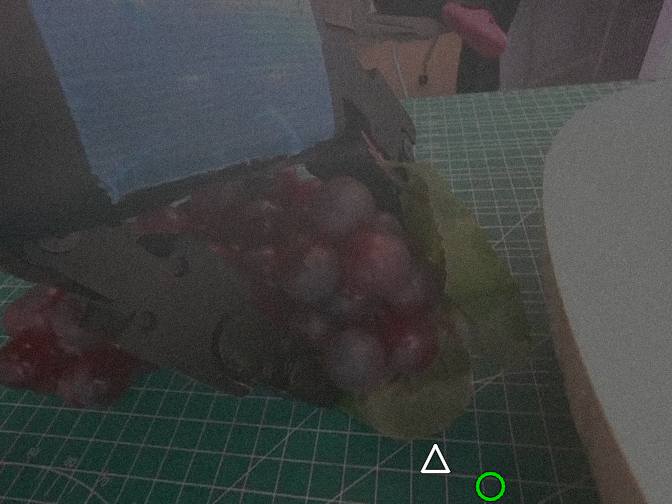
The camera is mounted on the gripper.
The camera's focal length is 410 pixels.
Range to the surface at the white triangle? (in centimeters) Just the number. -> 12.1
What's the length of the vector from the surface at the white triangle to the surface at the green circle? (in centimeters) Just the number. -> 1.6
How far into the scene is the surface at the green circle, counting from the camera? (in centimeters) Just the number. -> 11.4
